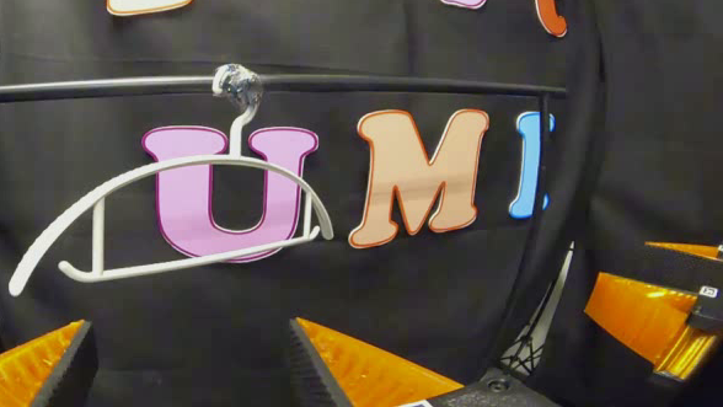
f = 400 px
Q: I want the one farther from the camera, point <149, 219> or point <217, 342>. Return JSON.
A: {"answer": "point <217, 342>"}
